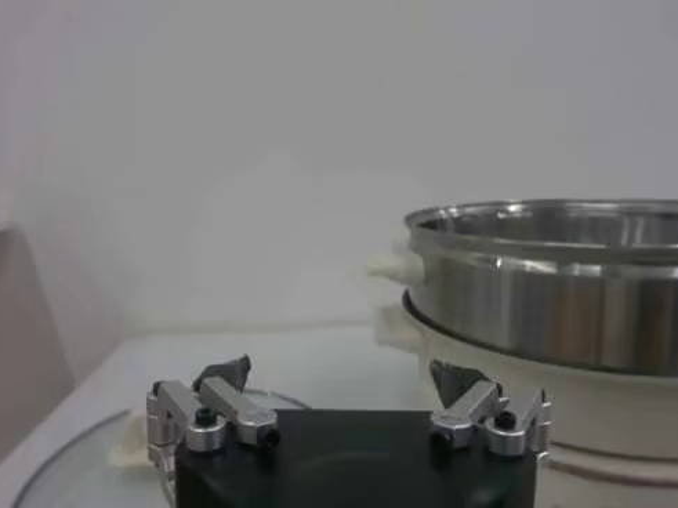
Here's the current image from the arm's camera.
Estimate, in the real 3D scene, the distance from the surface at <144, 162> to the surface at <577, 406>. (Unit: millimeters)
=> 683 mm
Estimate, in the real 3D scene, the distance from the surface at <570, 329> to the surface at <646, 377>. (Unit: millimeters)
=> 48 mm
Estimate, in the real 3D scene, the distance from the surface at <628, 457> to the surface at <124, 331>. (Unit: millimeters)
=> 738 mm
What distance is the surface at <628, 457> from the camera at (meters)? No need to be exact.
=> 0.29 m
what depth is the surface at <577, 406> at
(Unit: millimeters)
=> 293 mm
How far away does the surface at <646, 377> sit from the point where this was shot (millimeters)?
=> 271 mm
